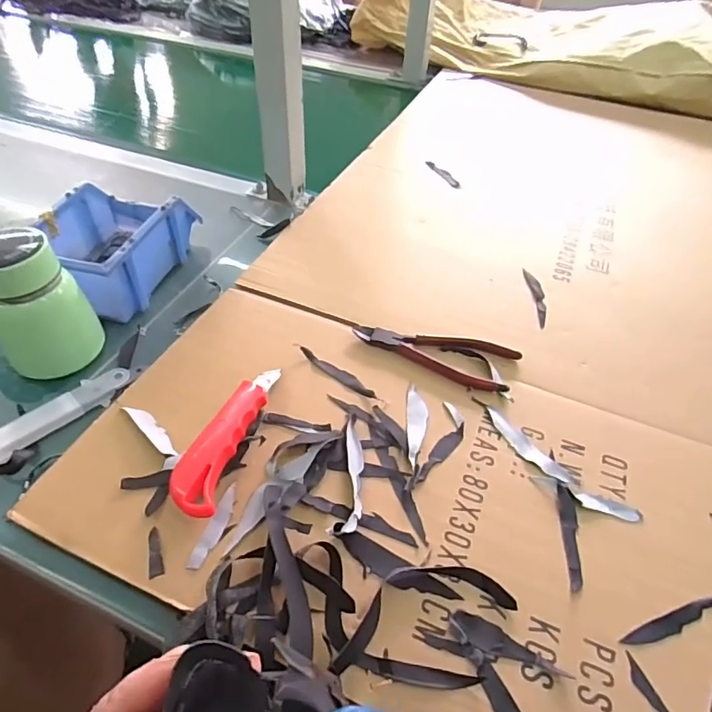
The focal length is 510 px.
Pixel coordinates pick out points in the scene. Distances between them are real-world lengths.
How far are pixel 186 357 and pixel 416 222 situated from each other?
35.8cm

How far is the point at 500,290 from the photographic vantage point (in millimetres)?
575

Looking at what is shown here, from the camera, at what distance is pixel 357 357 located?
1.603 feet

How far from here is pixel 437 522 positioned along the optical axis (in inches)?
14.89

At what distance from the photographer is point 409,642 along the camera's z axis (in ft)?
1.057

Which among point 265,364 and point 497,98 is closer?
point 265,364

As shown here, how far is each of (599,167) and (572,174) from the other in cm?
4.7

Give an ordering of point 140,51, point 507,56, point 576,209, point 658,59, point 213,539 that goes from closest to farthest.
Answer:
point 213,539 < point 576,209 < point 658,59 < point 507,56 < point 140,51

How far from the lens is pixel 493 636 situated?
0.328 metres

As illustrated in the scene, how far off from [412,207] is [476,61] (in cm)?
61.9

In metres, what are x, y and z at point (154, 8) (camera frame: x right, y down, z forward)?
(-0.554, -0.952, 1.394)

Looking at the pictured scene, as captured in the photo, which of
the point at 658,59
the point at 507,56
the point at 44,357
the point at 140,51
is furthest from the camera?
the point at 140,51

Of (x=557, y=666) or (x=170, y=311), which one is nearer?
(x=557, y=666)

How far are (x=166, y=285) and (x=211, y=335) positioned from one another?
0.397 ft

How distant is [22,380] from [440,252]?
1.531 ft

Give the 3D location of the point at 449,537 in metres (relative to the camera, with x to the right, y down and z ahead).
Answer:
(0.068, 0.132, 0.371)

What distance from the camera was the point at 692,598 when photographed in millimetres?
351

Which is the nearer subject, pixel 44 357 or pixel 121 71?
pixel 44 357

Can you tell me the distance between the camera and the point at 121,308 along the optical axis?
1.707ft

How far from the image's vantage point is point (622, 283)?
0.591 m

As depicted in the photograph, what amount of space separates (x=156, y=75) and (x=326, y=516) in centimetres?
232.6

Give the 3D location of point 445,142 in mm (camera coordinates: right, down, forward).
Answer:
(154, -367, 873)

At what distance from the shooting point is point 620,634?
1.093 ft
